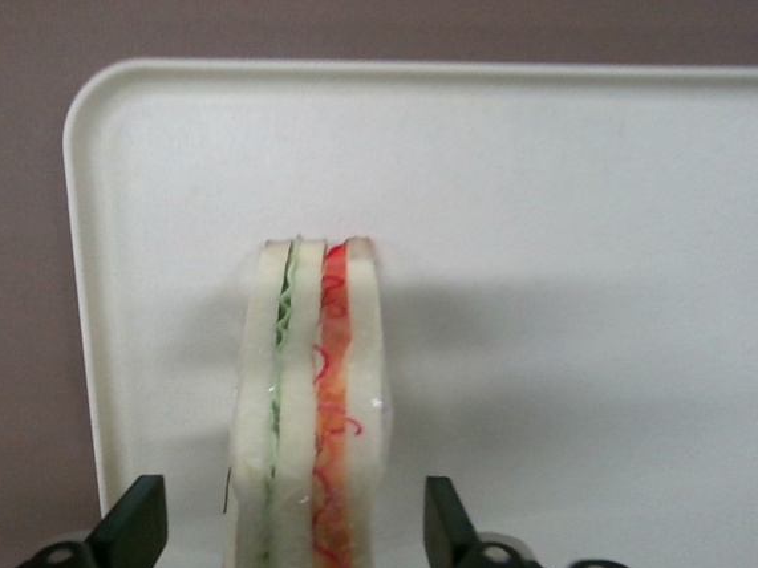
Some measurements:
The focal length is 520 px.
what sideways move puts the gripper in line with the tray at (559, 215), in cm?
right 11.1 centimeters
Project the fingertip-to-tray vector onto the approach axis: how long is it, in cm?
about 7.9 centimeters
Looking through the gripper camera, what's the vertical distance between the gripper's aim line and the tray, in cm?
up 8.9 centimeters
